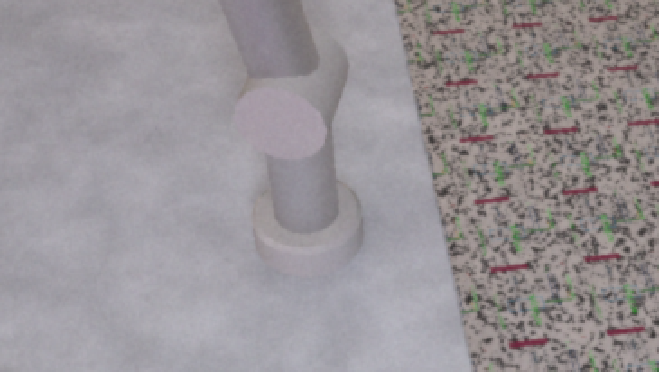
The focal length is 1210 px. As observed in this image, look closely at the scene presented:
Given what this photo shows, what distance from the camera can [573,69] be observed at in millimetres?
2382

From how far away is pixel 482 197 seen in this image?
2145 millimetres

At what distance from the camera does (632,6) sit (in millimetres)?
2517

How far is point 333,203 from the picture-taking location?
97.7cm

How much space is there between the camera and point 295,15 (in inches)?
33.61

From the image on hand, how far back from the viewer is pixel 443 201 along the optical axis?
214.5 centimetres

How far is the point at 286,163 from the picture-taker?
3.054 feet

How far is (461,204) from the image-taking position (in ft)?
7.01
